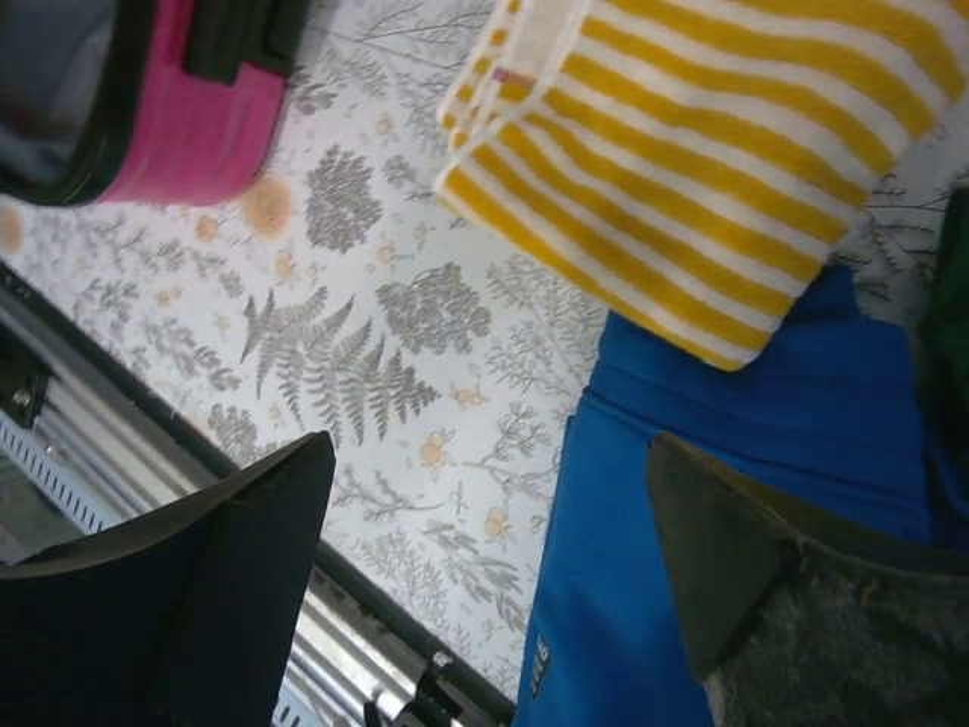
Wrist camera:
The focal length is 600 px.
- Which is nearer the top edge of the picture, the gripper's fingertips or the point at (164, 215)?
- the point at (164, 215)
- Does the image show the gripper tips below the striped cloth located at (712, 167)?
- yes
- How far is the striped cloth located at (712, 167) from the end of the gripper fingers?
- 144 mm
